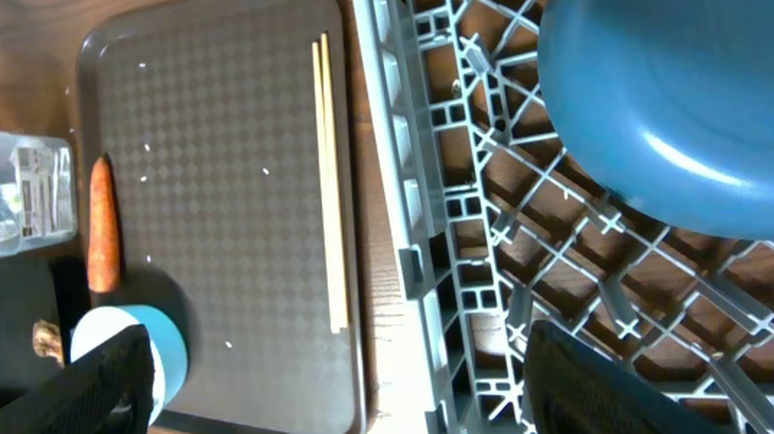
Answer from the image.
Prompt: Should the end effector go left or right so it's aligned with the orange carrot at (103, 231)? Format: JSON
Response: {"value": "left"}

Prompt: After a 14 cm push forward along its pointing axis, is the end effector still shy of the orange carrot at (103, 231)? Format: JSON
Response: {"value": true}

